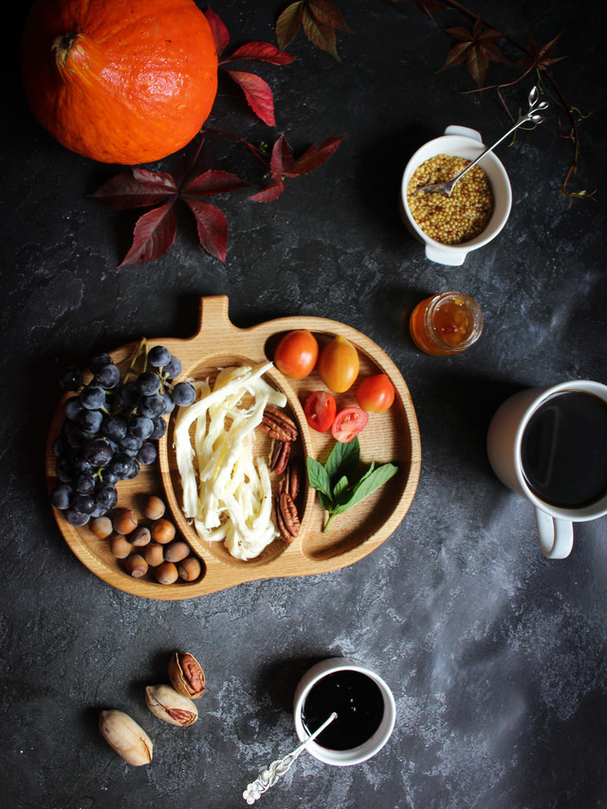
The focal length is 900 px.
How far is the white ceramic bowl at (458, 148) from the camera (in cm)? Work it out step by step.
Edges: (410, 232), (500, 161)
Actual size across the view ≈ 7.5 cm
Size in the image = √((500 − 410)² + (232 − 161)²) = 115 px
Depth = focal length × actual size ÷ size in the image = 900 × 7.5 ÷ 115 = 58.7 cm
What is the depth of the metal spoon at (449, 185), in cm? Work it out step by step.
Edges: (415, 194), (537, 88)
Actual size across the view ≈ 10.7 cm
Size in the image = √((537 − 415)² + (194 − 88)²) = 162 px
Depth = focal length × actual size ÷ size in the image = 900 × 10.7 ÷ 162 = 59.4 cm
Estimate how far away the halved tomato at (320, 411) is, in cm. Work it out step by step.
Edges: (320, 390), (320, 432)
Actual size across the view ≈ 2.7 cm
Size in the image = 432 − 390 = 42 px
Depth = focal length × actual size ÷ size in the image = 900 × 2.7 ÷ 42 = 57.9 cm
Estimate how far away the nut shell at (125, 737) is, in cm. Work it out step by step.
Edges: (101, 712), (150, 761)
Actual size across the view ≈ 4.6 cm
Size in the image = √((150 − 101)² + (761 − 712)²) = 69 px
Depth = focal length × actual size ÷ size in the image = 900 × 4.6 ÷ 69 = 60.0 cm
